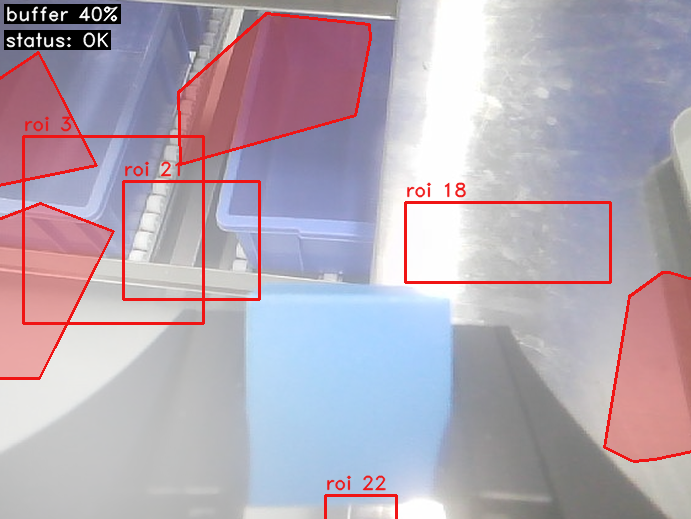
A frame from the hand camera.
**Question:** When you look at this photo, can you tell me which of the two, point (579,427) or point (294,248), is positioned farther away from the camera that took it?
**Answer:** point (294,248)

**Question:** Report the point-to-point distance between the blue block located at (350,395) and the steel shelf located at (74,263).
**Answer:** around 91.0 cm

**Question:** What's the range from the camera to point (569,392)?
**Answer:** around 25.2 cm

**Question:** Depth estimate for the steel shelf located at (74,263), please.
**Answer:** around 91.1 cm

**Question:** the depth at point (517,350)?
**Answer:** around 10.8 cm

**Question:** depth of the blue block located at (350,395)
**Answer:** around 9.7 cm

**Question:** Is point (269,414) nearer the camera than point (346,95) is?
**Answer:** yes

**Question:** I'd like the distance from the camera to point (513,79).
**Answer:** around 35.8 cm

